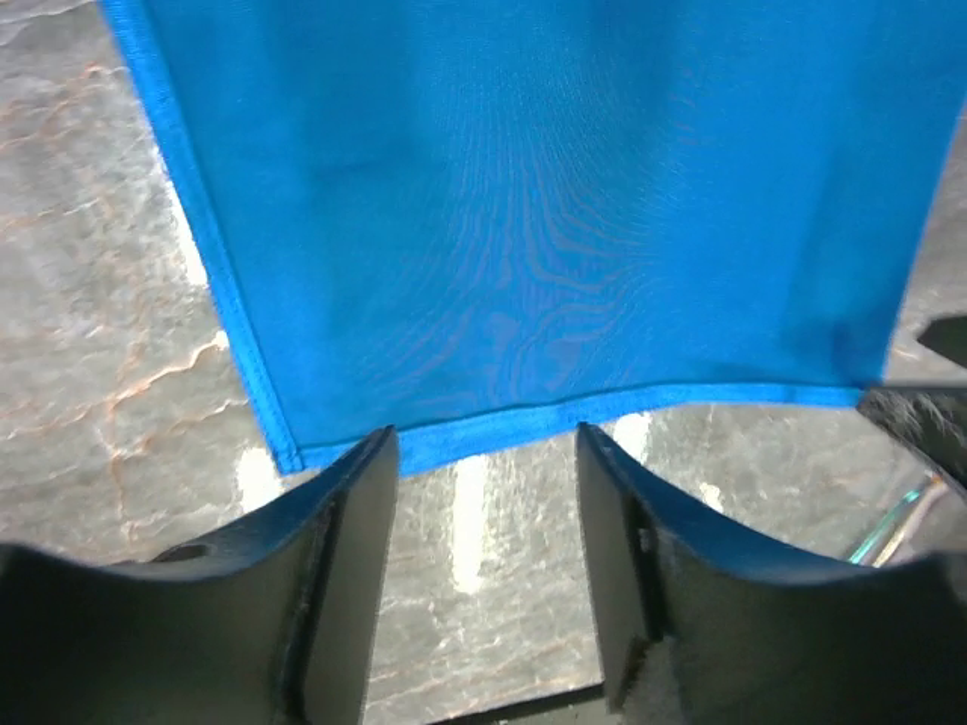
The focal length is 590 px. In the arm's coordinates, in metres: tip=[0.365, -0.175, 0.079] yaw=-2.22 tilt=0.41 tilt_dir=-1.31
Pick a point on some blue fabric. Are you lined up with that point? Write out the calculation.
Blue fabric: pixel (491, 225)
Going straight down, the gripper lands at: (437, 318)
Offset right in the picture: about 0.020 m
Offset up in the picture: about 0.032 m
Picture right, in the arm's axes = (cos(yaw), sin(yaw)) = (cos(-2.22), sin(-2.22)) = (-0.605, -0.797)
Picture up, in the arm's axes = (-sin(yaw), cos(yaw)) = (0.797, -0.605)
Move = offset right * picture right + offset up * picture up = 0.020 * (-0.605, -0.797) + 0.032 * (0.797, -0.605) = (0.013, -0.035) m
Target = tip + move = (0.365, -0.175) + (0.013, -0.035) = (0.378, -0.210) m
Distance to move = sqrt(0.013^2 + (-0.035)^2) = 0.037 m
Lined up (within 0.02 m)? 0.037 >= 0.02, so no
